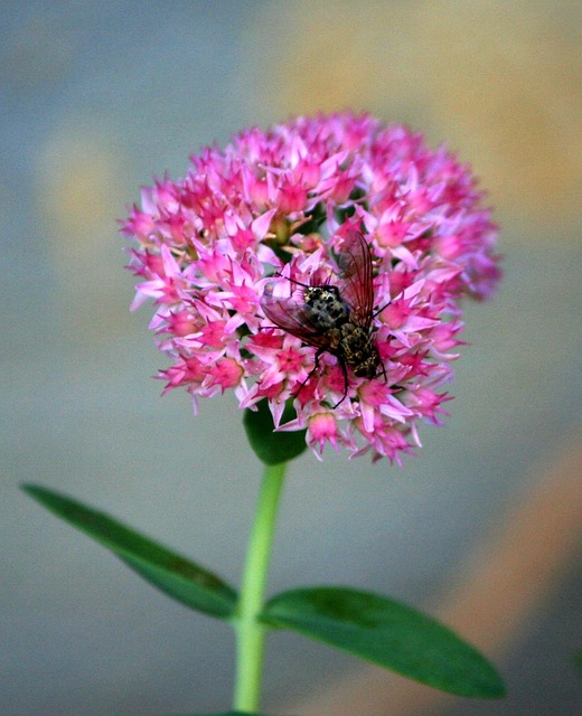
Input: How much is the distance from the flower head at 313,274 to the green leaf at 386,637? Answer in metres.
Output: 0.042 metres
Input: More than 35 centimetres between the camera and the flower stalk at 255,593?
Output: No
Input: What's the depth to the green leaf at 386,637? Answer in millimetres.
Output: 163 millimetres
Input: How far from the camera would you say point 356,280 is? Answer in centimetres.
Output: 14.6 centimetres
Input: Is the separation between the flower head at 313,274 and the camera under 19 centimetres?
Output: Yes
